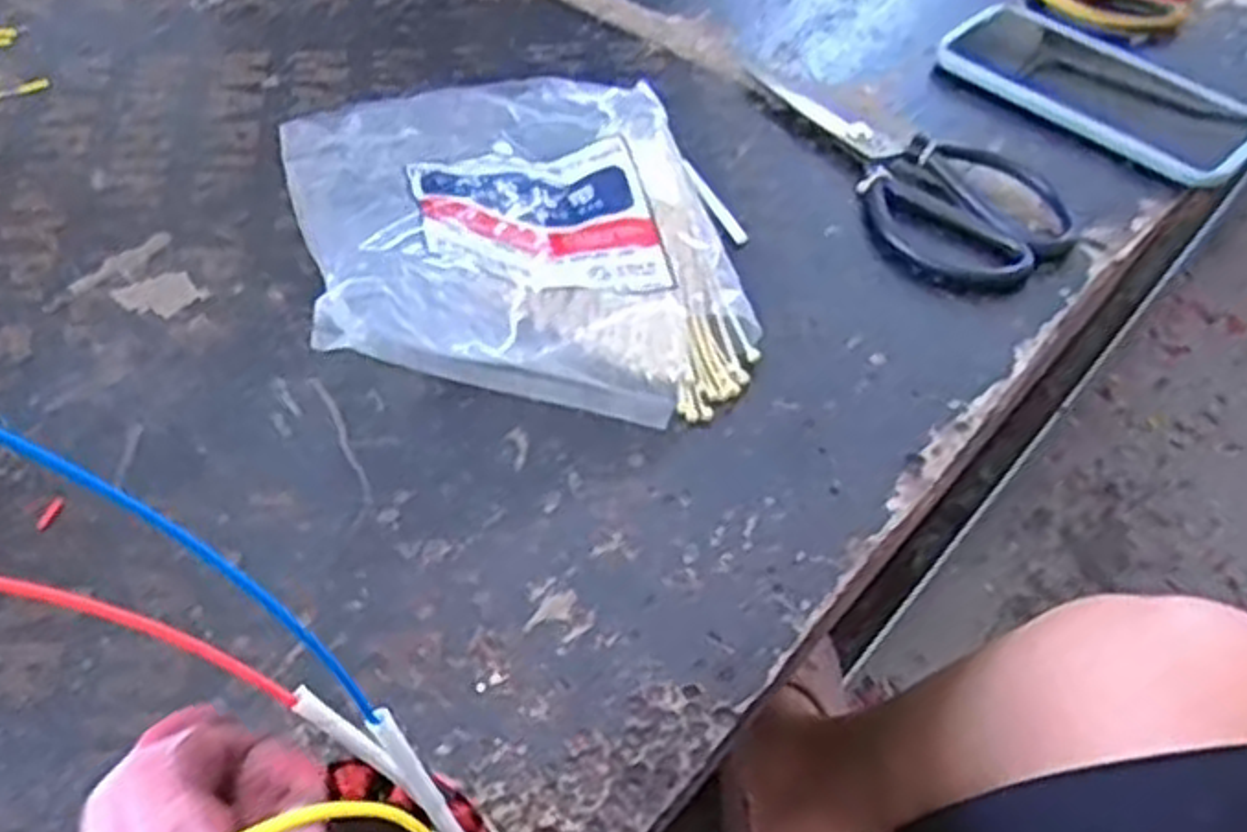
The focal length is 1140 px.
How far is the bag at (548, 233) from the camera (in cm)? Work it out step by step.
Endpoints: (312, 323), (761, 323)
Real size ≈ 21.3 cm
Apparent size = 761 − 312 = 449 px
Depth = focal length × real size ÷ apparent size = 1140 × 21.3 ÷ 449 = 54.1 cm
